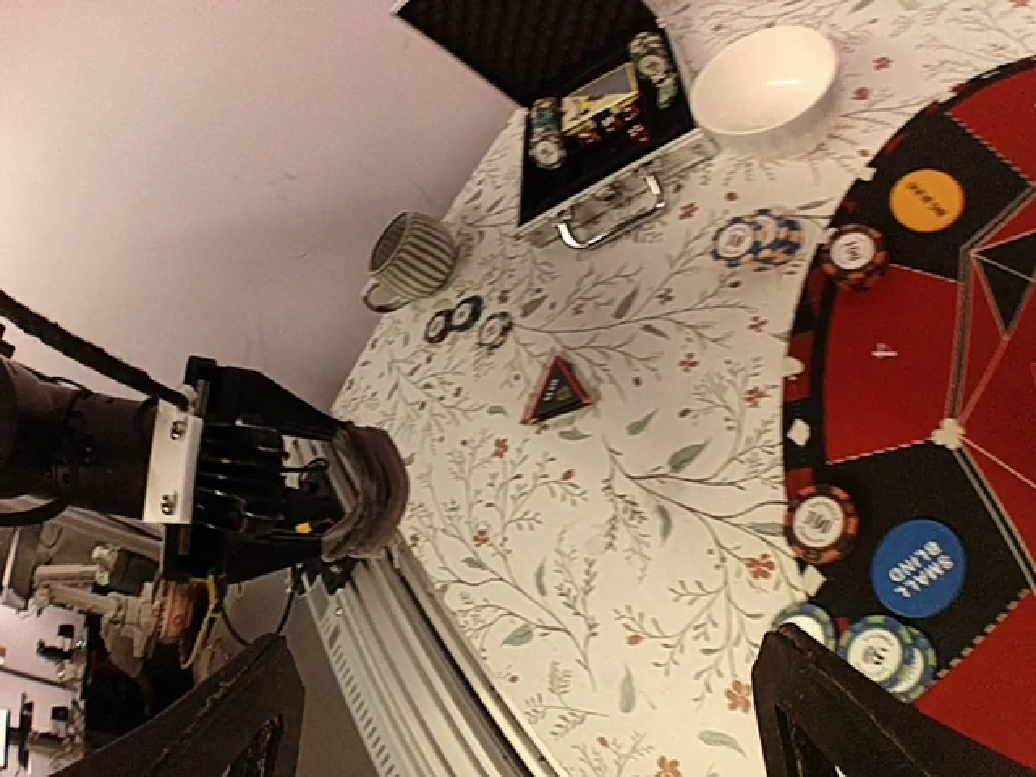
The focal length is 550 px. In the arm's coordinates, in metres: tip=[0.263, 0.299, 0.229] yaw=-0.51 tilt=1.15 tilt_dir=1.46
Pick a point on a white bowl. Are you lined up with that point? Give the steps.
White bowl: pixel (763, 81)
Going straight down, the gripper lands at: (811, 653)
Gap right in the image: about 0.099 m (measured in the arm's xy plane; from this camera angle, the point appears left of the landing spot)
Gap up in the image: about 0.375 m
Image right, in the arm's axes = (cos(yaw), sin(yaw)) = (cos(-0.51), sin(-0.51)) = (0.873, -0.488)
Image up, in the arm's axes = (-sin(yaw), cos(yaw)) = (0.488, 0.873)
Move = gap right * image right + gap up * image up = 0.099 * (0.873, -0.488) + 0.375 * (0.488, 0.873) = (0.269, 0.279) m
New position = tip + move = (0.263, 0.299) + (0.269, 0.279) = (0.532, 0.578) m
Length of the move = sqrt(0.269^2 + 0.279^2) = 0.388 m
Lined up (within 0.02 m)? 0.388 >= 0.02, so no
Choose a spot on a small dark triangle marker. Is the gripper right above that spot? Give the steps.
Small dark triangle marker: pixel (557, 390)
Going straight down, the gripper lands at: (811, 653)
Gap right in the image: about -0.150 m
Gap up in the image: about 0.222 m
Image right, in the arm's axes = (cos(yaw), sin(yaw)) = (cos(-0.51), sin(-0.51)) = (0.873, -0.488)
Image up, in the arm's axes = (-sin(yaw), cos(yaw)) = (0.488, 0.873)
Move = gap right * image right + gap up * image up = -0.150 * (0.873, -0.488) + 0.222 * (0.488, 0.873) = (-0.023, 0.267) m
New position = tip + move = (0.263, 0.299) + (-0.023, 0.267) = (0.240, 0.566) m
Length of the move = sqrt((-0.023)^2 + 0.267^2) = 0.268 m
Lined up (within 0.02 m)? 0.268 >= 0.02, so no
